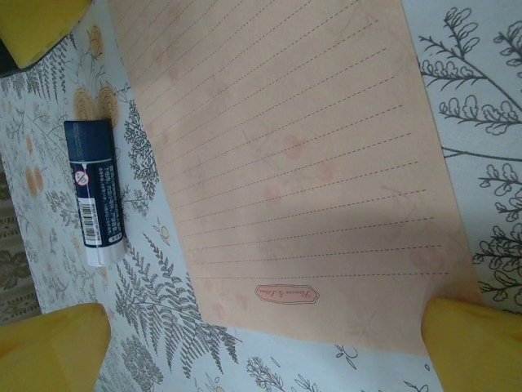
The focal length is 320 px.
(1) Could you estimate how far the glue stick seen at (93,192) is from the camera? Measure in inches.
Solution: 7.9 inches
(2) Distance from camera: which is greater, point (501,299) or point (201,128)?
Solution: point (201,128)
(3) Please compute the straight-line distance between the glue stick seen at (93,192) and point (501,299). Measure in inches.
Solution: 8.2 inches
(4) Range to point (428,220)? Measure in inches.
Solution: 3.5 inches
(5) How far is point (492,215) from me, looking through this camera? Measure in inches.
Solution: 3.1 inches
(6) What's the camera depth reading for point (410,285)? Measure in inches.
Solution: 3.7 inches
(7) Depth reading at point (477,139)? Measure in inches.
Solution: 3.0 inches
